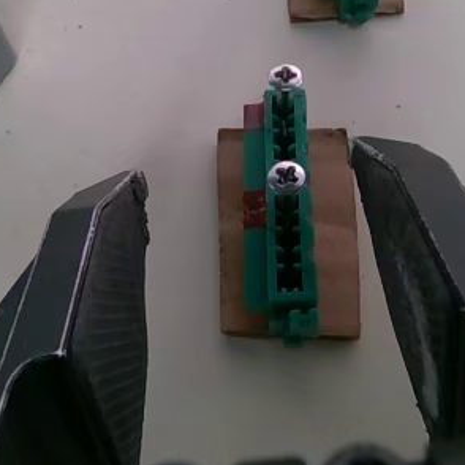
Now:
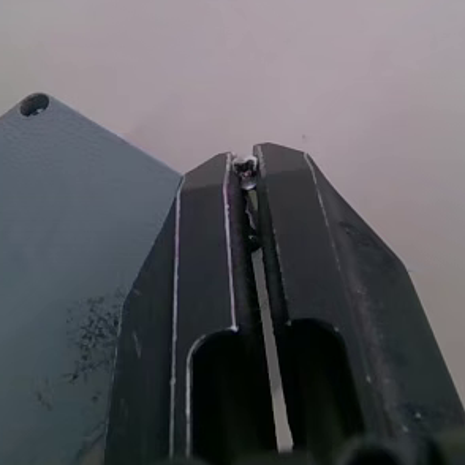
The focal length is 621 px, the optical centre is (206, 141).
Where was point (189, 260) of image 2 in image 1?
on the gripper
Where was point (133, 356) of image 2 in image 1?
on the gripper
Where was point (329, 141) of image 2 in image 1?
out of view
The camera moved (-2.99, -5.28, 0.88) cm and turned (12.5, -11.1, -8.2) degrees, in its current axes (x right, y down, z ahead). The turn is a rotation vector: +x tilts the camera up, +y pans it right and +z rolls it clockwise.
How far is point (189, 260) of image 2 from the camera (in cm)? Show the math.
Same point in image 1: it moves with the camera, so can't triangulate
Depth by eye ≈ 8.1 cm
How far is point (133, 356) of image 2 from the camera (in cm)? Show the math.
Same point in image 1: it moves with the camera, so can't triangulate
Depth by eye ≈ 6.8 cm
